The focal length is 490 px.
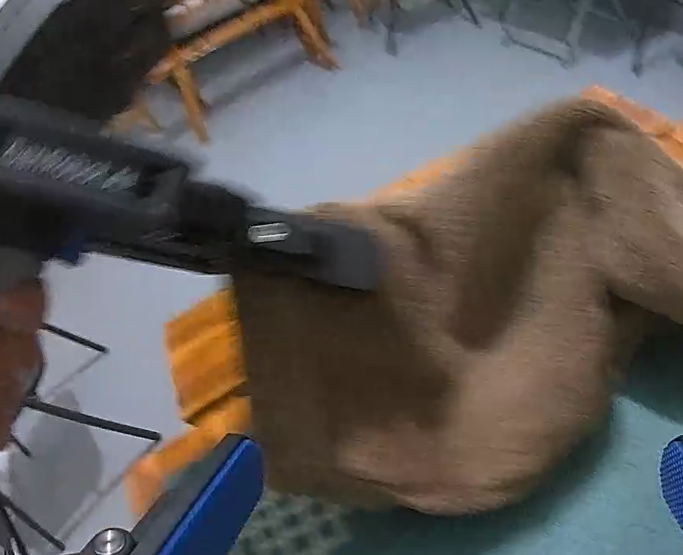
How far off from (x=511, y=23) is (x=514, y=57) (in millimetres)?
457

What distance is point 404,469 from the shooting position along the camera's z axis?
0.513 ft

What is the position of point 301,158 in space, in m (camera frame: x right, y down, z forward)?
(-0.173, -0.469, 1.918)

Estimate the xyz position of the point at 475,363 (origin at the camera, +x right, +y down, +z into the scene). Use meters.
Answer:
(0.046, 0.030, 0.162)

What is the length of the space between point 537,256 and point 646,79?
78.30 inches

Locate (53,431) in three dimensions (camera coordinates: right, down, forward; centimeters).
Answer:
(-98.4, 47.2, 136.0)

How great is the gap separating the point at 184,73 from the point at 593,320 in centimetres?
264.8

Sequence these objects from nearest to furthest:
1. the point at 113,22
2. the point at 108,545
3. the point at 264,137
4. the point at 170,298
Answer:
the point at 108,545, the point at 113,22, the point at 170,298, the point at 264,137

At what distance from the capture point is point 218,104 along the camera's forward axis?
8.831 ft

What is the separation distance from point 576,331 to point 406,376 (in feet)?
0.202

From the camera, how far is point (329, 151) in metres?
1.883

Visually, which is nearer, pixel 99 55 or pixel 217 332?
pixel 99 55

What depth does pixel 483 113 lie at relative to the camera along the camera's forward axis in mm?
1732

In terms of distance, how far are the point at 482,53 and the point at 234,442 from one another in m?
2.373

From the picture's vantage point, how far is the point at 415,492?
0.155 m

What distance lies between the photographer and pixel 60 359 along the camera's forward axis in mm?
1619

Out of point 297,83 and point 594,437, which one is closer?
point 594,437

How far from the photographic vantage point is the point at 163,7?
14.5cm

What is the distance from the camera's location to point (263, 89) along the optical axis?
2592mm

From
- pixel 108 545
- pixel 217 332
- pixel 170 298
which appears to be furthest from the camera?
pixel 170 298

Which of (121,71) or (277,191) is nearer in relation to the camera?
(121,71)

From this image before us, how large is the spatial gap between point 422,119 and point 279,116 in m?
0.767

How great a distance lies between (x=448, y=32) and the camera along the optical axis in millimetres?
2378
